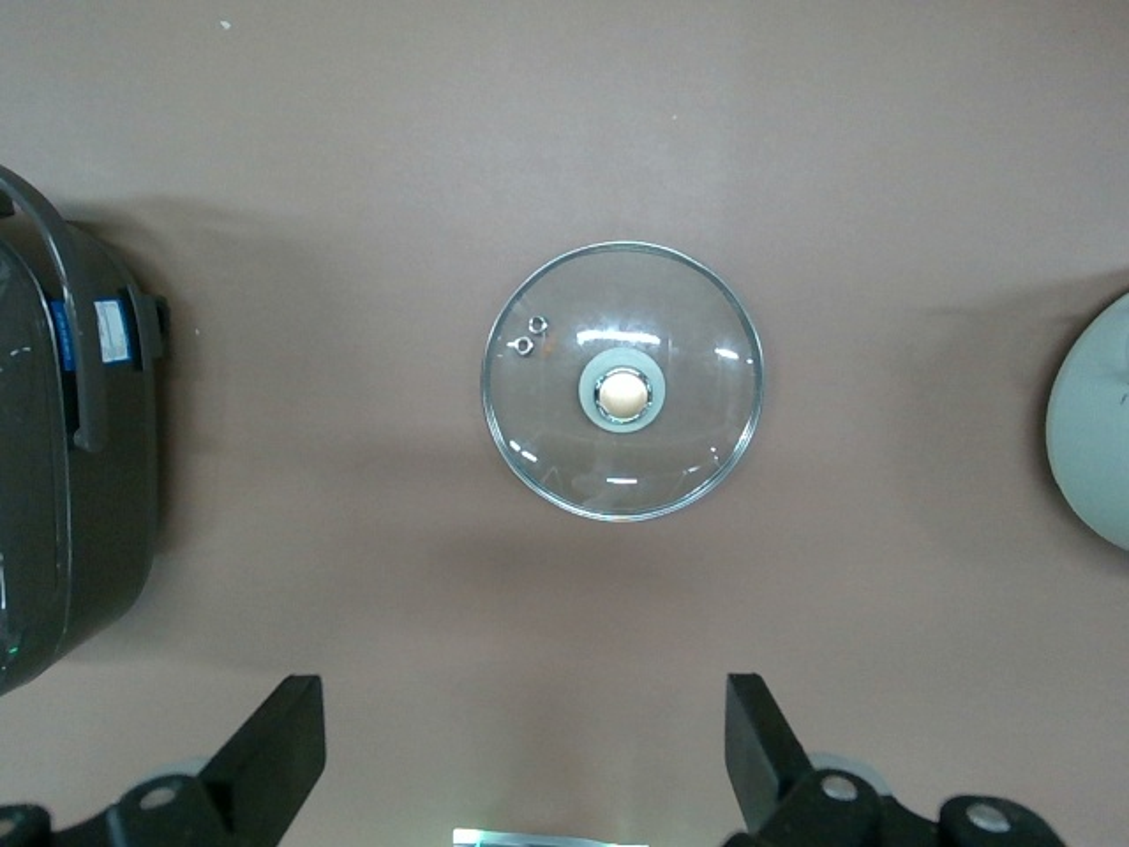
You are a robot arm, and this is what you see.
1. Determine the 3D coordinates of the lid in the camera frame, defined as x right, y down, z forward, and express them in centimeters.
(4.3, -4.1, 55.2)
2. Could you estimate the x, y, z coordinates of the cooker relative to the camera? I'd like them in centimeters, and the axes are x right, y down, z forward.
(-33.6, 0.7, 44.9)
